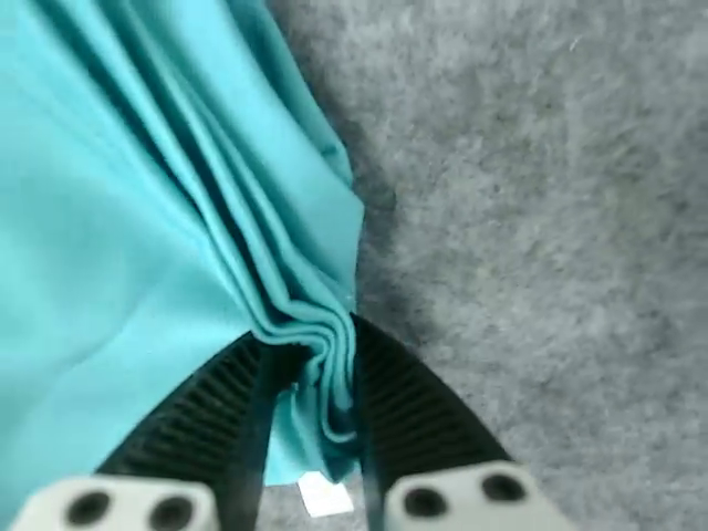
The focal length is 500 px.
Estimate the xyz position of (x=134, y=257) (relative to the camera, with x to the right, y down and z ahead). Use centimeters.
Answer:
(-5.1, 0.0, 12.0)

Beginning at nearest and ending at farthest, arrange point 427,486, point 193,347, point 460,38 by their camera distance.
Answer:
point 427,486 → point 460,38 → point 193,347

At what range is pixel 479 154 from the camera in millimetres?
109

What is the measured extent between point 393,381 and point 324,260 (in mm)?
30

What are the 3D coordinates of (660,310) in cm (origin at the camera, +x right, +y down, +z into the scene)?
(7.4, 1.2, 12.0)

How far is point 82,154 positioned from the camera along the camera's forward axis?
111mm

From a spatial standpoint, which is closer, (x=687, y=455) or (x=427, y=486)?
(x=427, y=486)

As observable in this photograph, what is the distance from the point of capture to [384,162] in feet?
0.365

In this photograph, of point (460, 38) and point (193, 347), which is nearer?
point (460, 38)

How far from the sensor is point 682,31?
96 mm

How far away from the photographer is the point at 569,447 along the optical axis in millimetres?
139

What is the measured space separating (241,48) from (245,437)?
72mm

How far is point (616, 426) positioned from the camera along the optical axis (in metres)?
0.135

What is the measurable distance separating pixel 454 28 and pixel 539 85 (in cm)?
2.1

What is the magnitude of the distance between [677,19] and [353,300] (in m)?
0.086

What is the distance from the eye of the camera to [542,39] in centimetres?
9.9

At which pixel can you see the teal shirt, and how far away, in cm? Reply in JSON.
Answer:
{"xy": [134, 221], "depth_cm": 11.6}

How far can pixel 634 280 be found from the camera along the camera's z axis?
0.117 m
